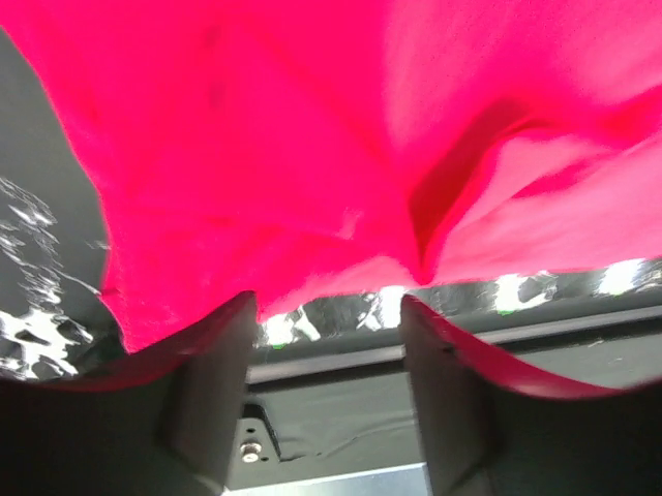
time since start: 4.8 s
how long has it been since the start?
4.8 s
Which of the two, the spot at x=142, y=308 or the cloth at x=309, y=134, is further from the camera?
the spot at x=142, y=308
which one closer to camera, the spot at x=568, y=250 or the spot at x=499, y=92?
the spot at x=499, y=92
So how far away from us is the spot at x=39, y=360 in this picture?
21.7cm
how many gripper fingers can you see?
two
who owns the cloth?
can't tell from the photo
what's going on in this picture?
a bright pinkish-red cloth lies spread over a dark, shiny surface, with two dark gripper fingers reaching in from the bottom.
